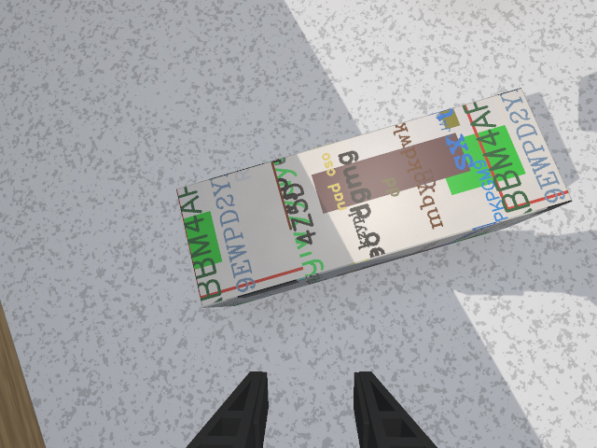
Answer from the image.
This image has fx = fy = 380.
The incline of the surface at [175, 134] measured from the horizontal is 0°.
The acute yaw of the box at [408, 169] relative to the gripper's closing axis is 15°.
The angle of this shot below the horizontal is 78°.
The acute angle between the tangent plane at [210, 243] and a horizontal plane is 0°.
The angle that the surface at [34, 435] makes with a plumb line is 0°.
